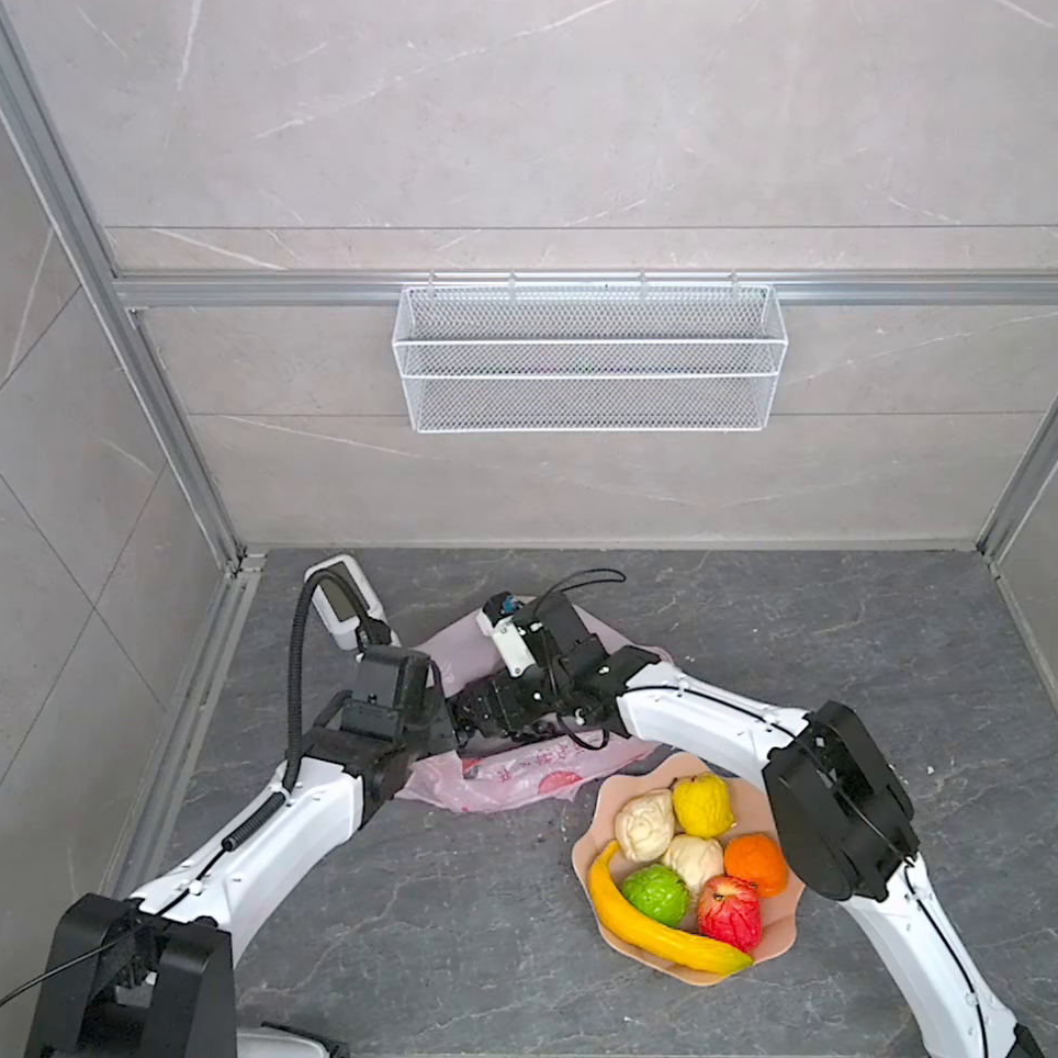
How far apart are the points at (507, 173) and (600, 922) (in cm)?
79.1
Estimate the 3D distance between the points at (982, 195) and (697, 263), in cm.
31.2
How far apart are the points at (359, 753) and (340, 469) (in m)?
0.641
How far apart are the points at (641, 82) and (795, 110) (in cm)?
15.9
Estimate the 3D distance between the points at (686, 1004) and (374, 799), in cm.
41.4
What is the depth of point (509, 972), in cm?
83.7
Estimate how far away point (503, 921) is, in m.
0.872
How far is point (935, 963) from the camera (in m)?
0.626
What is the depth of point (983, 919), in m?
0.876
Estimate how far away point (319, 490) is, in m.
1.184
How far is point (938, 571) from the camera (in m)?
1.216
